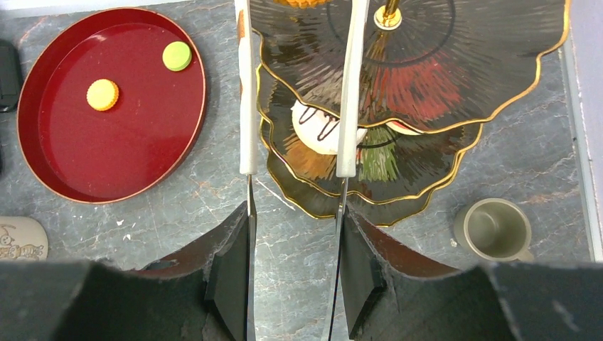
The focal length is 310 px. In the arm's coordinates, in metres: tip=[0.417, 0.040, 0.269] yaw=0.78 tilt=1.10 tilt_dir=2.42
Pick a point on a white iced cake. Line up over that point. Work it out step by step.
White iced cake: at (320, 131)
Spot straight below the gripper: (325, 224)
Gap right in the picture ≈ 0.005 m
Gap up in the picture ≈ 0.072 m
Picture right, in the arm's axes = (cos(yaw), sin(yaw)) = (cos(0.78), sin(0.78)) = (0.711, 0.703)
Picture up, in the arm's axes = (-sin(yaw), cos(yaw)) = (-0.703, 0.711)
Move = gap right × picture right + gap up × picture up = 0.005 × (0.711, 0.703) + 0.072 × (-0.703, 0.711) = (-0.047, 0.055) m
Goal = tip + move = (0.417, 0.040) + (-0.047, 0.055) = (0.370, 0.095) m
Length of the move = √((-0.047)² + 0.055²) = 0.072 m
Lined up to begin with (within 0.02 m)? 0.072 ≥ 0.02, so no
